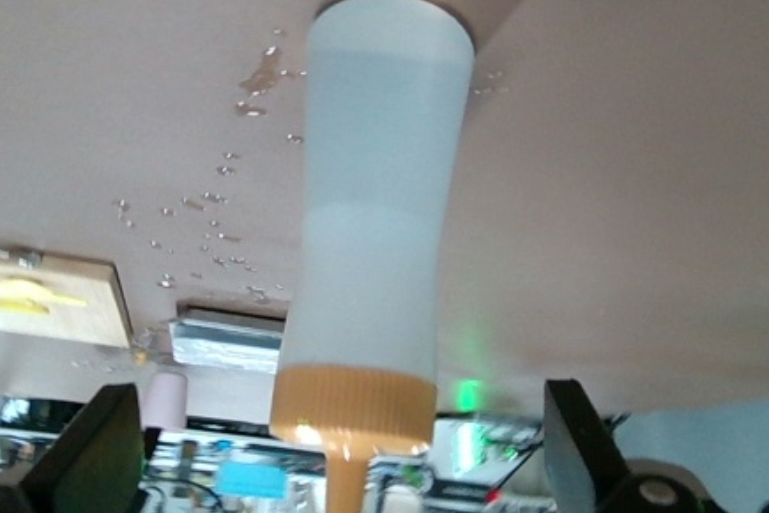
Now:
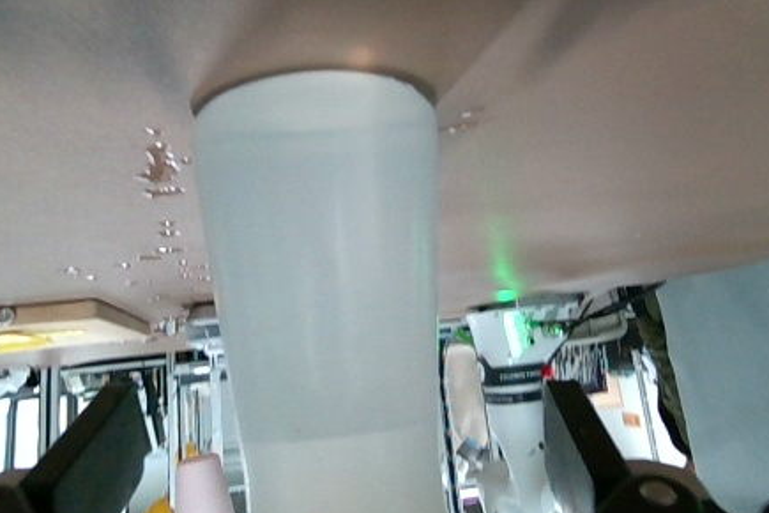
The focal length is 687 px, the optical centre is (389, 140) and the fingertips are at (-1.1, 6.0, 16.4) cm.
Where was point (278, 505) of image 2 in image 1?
[320, 273]
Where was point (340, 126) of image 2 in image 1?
[412, 51]
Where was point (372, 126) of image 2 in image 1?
[432, 57]
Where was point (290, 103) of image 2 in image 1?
[385, 21]
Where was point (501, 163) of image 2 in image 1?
[504, 152]
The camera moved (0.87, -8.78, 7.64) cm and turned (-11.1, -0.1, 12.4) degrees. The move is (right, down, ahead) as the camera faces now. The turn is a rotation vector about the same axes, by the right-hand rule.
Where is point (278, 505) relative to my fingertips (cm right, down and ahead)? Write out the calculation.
Same point in image 1: (320, 273)
Lens distortion: small
Without the rotation = (320, 273) rotated by (11.1, 0.1, -12.4) degrees = (338, 151)
Shift in y = 151 - 505 = -354 px
Pixels from centre = 151 - 140 = 11 px
Depth = (focal length × move down - pixels from centre × move ahead) / shift = (687 × (-8.78) - 11 × 7.64) / (-354) = (-6031.86 - 84.04) / (-354) = -6115.9 / (-354) = 17.3 cm
Right of the camera = (x - centre x) × depth / focal length = (278 - 389) × 17.3 / 687 = -2.8 cm
Down from the camera = (y - centre y) × depth / focal length = (505 - 140) × 17.3 / 687 = 9.2 cm
Offset = (right, down, depth) - fingertips = (-2.8, 9.2, 17.3) - (-1.1, 6.0, 16.4) = (-1.7, 3.2, 0.9) cm
Between the fingers? no
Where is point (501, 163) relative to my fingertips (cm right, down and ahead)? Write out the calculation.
Same point in image 1: (504, 152)
Lens distortion: small
Without the rotation = (504, 152) rotated by (11.1, 0.1, -12.4) degrees = (493, -7)
Shift in y = -7 - 163 = -170 px
Pixels from centre = -7 - 140 = -147 px
Depth = (focal length × move down - pixels from centre × move ahead) / shift = (687 × (-8.78) - (-147) × 7.64) / (-170) = (-6031.86 - (-1123.08)) / (-170) = -4908.78 / (-170) = 28.9 cm
Right of the camera = (x - centre x) × depth / focal length = (501 - 389) × 28.9 / 687 = 4.7 cm
Down from the camera = (y - centre y) × depth / focal length = (163 - 140) × 28.9 / 687 = 1.0 cm
Offset = (right, down, depth) - fingertips = (4.7, 1.0, 28.9) - (-1.1, 6.0, 16.4) = (5.8, -5.0, 12.5) cm
Between the fingers? no
